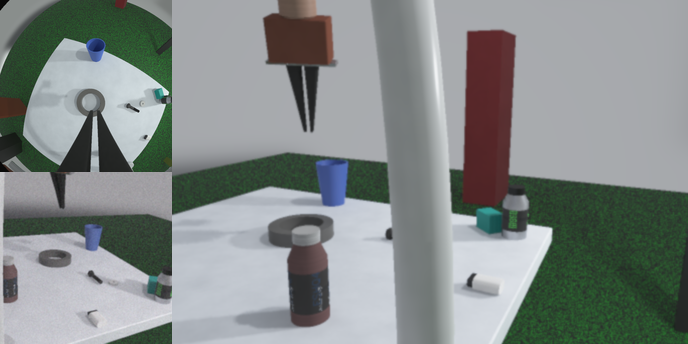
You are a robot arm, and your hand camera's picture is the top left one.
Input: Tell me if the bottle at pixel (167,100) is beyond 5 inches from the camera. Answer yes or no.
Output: Yes
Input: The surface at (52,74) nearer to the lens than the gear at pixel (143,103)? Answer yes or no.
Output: No
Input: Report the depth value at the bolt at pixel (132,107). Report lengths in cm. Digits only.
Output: 26.1
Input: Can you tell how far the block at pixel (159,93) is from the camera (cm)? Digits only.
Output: 22.9
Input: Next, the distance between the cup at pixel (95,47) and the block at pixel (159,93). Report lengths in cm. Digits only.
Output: 36.5
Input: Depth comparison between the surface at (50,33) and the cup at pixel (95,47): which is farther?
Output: surface at (50,33)
